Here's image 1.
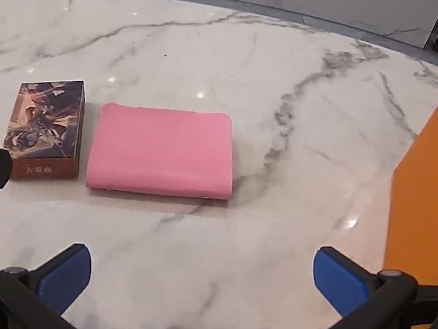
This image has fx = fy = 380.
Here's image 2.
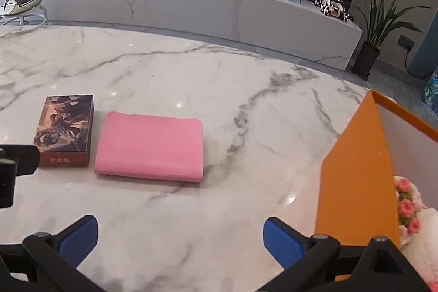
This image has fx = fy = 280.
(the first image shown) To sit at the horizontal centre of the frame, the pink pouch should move right.
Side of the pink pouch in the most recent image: left.
